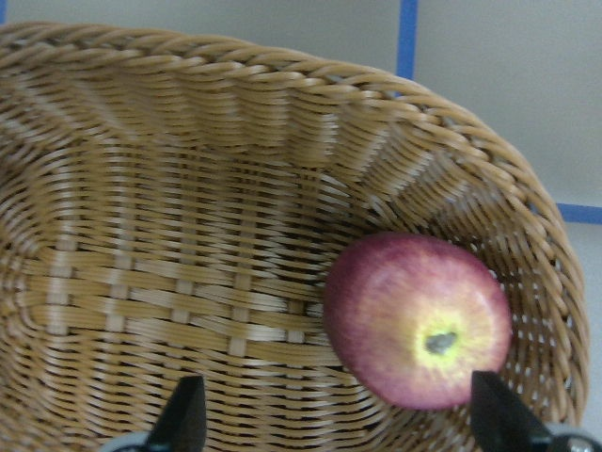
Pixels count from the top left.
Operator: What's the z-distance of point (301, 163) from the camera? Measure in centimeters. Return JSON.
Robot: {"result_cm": 22.6}
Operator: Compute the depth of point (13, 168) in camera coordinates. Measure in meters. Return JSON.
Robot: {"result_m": 0.227}
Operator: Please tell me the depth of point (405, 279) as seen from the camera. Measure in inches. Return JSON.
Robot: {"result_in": 6.6}
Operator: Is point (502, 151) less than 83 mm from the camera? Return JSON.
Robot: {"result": false}
